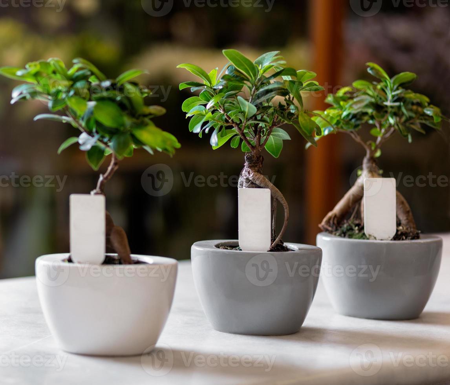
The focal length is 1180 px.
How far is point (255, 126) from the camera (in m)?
1.178
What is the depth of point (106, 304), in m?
1.068
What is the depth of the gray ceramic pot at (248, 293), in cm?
115.3
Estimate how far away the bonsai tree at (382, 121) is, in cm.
129.5
